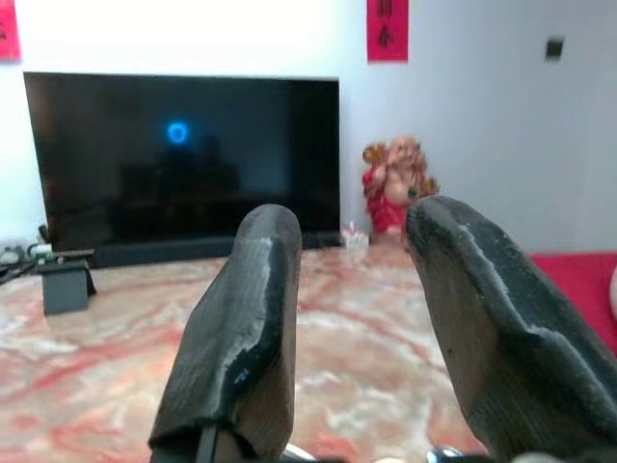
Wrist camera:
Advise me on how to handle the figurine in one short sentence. Grip it gently around its sturdy body and keep it upright, since it may be breakable.
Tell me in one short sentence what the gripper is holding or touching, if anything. The gripper's fingers are open and don't appear to be holding anything.
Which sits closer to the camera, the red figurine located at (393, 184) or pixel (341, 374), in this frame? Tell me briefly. pixel (341, 374)
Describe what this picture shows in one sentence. Two dark gripper fingers reach out over a glossy pink-and-cream marbled surface, with a black screen, a laughing-Buddha figurine and red paper hangings on a pale wall beyond.
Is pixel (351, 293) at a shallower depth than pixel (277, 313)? No.
